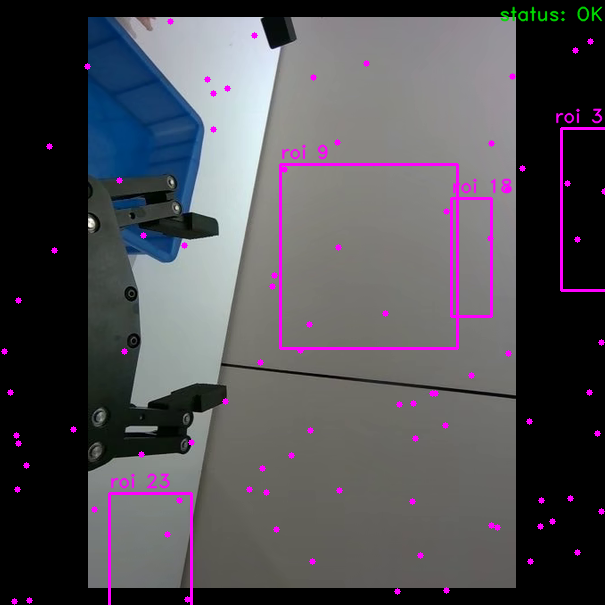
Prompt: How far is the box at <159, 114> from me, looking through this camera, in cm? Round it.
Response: Around 39 cm.

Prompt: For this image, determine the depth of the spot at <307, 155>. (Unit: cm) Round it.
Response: Around 63 cm.

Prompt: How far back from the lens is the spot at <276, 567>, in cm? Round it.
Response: Around 45 cm.

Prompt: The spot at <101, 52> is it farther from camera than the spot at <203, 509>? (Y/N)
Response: N.

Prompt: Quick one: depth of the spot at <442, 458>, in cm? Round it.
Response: Around 42 cm.

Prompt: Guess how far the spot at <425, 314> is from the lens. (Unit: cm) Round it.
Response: Around 48 cm.

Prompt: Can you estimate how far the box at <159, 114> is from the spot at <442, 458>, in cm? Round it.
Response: Around 51 cm.

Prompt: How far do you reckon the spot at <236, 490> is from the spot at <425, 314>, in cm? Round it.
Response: Around 37 cm.

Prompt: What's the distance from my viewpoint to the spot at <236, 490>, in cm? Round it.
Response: Around 50 cm.

